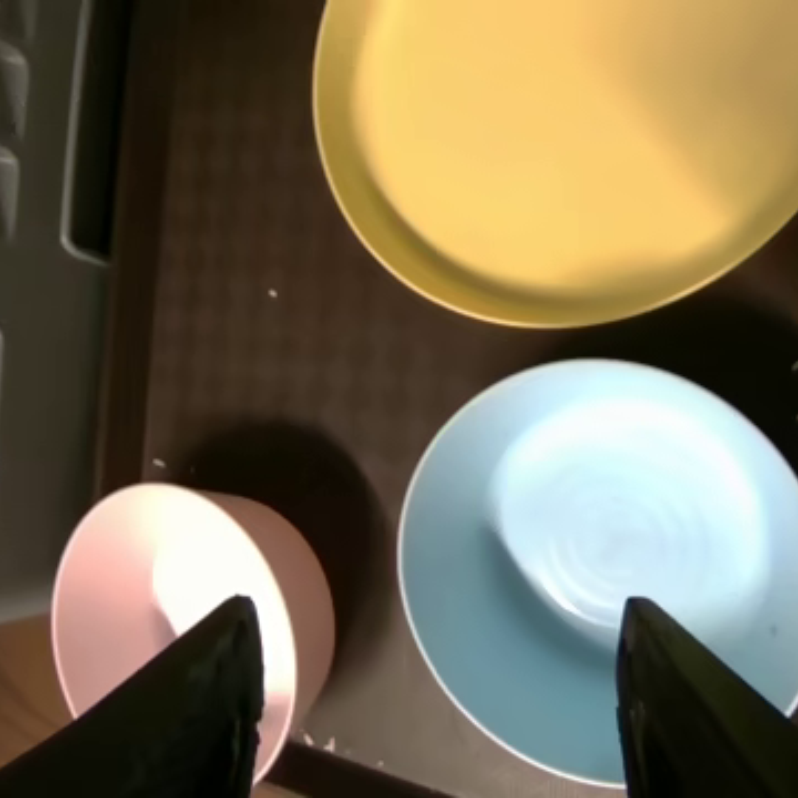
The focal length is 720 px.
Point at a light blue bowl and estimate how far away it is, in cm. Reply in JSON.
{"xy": [601, 490], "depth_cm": 24.2}
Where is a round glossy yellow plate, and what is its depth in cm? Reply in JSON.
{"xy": [577, 145], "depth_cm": 24.7}
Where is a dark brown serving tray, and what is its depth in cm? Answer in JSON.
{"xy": [291, 369], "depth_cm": 29.5}
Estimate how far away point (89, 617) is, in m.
0.294
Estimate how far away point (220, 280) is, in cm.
31.0
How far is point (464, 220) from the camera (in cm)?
26.3
